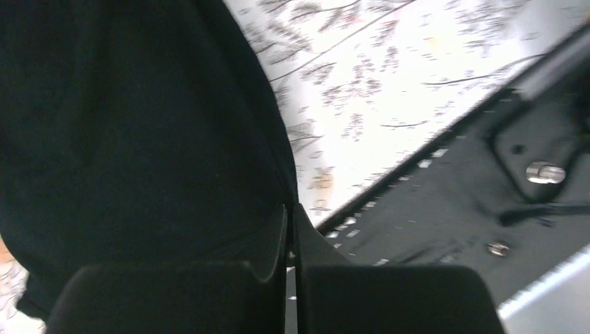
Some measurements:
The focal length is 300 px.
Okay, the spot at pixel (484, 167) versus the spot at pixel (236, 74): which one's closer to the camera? spot at pixel (236, 74)
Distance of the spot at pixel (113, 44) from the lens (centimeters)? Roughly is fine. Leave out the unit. 15
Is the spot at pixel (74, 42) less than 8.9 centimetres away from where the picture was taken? no
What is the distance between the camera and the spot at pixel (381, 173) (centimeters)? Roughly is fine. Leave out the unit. 18
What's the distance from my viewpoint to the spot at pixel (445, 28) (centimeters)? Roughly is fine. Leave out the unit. 16
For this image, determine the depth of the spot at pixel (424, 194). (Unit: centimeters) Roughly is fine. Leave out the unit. 18
